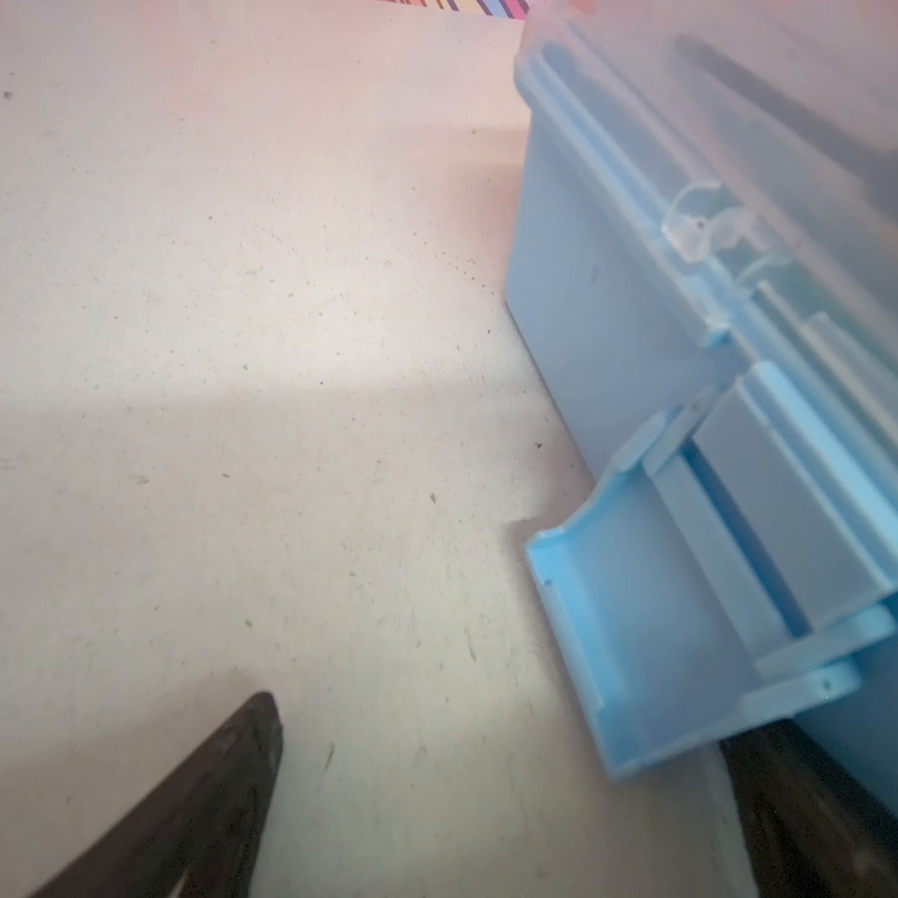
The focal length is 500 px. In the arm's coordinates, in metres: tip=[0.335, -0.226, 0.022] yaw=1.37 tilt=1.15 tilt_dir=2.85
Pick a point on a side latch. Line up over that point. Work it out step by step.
Side latch: pixel (615, 646)
Going straight down, the gripper lands at: (483, 745)
Error right in the image: about 0.026 m
Error up in the image: about 0.014 m
Image right, in the arm's axes = (cos(yaw), sin(yaw)) = (cos(1.37), sin(1.37)) = (0.199, 0.980)
Image up, in the arm's axes = (-sin(yaw), cos(yaw)) = (-0.980, 0.199)
Move = error right * image right + error up * image up = 0.026 * (0.199, 0.980) + 0.014 * (-0.980, 0.199) = (-0.009, 0.028) m
New position = tip + move = (0.335, -0.226) + (-0.009, 0.028) = (0.326, -0.198) m
Distance to move = sqrt((-0.009)^2 + 0.028^2) = 0.029 m
Lined up already (within 0.02 m)? 0.029 >= 0.02, so no
